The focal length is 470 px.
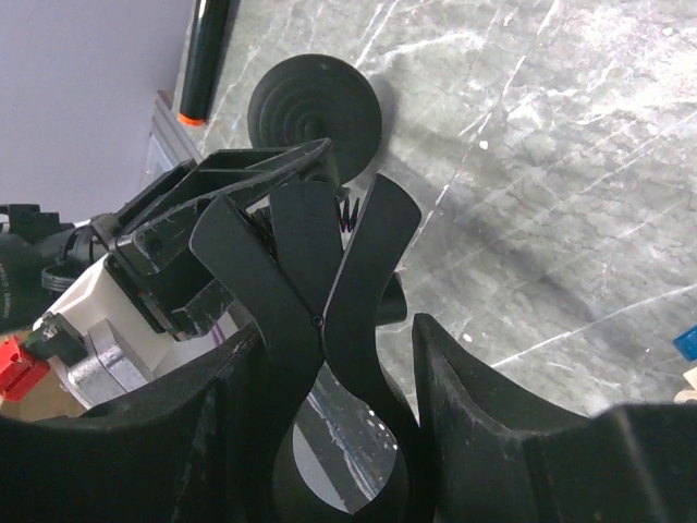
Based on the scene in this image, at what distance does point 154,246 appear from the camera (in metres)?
0.229

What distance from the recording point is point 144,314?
23.6cm

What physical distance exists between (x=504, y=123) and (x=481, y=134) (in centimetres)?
1.9

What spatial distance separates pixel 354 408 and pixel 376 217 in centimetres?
8.7

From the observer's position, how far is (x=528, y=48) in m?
0.299

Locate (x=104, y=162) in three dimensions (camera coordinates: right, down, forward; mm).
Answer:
(-402, -162, 788)

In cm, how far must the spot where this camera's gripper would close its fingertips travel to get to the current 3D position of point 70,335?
12.5

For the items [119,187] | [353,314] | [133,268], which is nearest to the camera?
[353,314]

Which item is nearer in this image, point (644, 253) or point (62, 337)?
point (62, 337)

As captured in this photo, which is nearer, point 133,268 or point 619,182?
point 133,268

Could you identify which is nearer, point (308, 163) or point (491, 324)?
point (308, 163)

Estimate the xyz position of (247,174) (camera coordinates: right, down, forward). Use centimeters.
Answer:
(-5.8, -5.0, 27.4)

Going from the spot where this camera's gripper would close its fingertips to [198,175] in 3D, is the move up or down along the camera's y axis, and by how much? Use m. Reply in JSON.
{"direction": "up", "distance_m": 0.067}

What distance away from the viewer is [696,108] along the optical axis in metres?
0.234

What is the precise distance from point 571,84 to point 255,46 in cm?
38.0

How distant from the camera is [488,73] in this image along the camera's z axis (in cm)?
32.2

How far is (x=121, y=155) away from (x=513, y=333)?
719 mm

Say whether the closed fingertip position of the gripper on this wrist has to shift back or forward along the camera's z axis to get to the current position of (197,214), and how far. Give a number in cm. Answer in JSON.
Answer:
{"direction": "forward", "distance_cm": 9.5}

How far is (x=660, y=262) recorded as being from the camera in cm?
25.3

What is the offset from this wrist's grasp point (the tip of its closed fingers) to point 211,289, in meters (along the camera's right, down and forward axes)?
(-0.072, -0.003, 0.103)

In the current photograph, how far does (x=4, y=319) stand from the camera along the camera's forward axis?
248 millimetres

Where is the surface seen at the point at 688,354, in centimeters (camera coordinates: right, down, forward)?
(16.9, 4.6, 22.7)

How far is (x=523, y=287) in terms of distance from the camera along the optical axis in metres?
0.319

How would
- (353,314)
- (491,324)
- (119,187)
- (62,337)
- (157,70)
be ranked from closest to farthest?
(353,314) → (62,337) → (491,324) → (157,70) → (119,187)

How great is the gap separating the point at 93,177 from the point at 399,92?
0.621 m

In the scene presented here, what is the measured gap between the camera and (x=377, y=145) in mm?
392

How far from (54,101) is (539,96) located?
2.229 feet
